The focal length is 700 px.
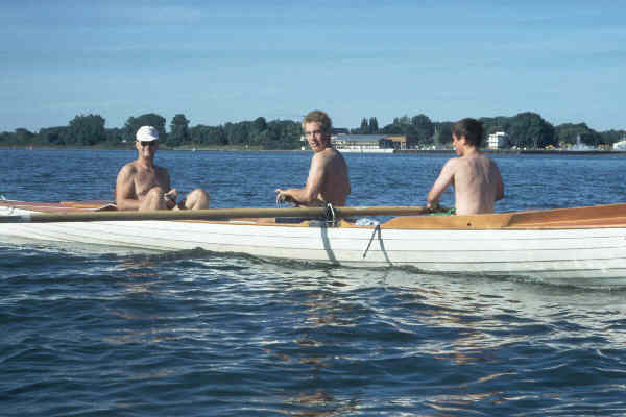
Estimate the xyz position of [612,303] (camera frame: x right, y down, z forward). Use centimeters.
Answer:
(311, 99, 724)

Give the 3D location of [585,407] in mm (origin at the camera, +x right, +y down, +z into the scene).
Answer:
(1790, 1304, 4590)

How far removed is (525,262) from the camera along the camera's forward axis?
784 cm

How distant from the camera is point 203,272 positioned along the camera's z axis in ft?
29.4

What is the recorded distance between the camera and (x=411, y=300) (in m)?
7.46

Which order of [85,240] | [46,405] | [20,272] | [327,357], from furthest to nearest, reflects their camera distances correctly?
1. [85,240]
2. [20,272]
3. [327,357]
4. [46,405]

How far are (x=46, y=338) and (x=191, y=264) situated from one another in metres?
3.64

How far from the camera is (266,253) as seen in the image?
962 cm

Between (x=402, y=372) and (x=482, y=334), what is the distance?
1277 mm

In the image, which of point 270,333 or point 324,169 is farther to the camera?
point 324,169

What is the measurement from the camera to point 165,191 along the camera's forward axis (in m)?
10.4

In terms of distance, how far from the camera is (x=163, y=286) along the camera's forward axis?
26.8ft

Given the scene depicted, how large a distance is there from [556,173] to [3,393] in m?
62.1

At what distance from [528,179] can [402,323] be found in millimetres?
43308

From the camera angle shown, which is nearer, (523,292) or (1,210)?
(523,292)

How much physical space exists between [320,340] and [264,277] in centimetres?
273

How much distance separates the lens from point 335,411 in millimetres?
4520

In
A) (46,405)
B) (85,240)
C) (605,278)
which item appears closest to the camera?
(46,405)

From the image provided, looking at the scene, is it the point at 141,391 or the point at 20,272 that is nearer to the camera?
the point at 141,391

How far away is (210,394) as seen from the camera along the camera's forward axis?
188 inches

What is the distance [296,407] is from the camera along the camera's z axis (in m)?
4.57

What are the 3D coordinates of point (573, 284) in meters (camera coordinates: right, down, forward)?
(2.90, 0.84, 7.80)

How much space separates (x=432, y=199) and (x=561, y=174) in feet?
179
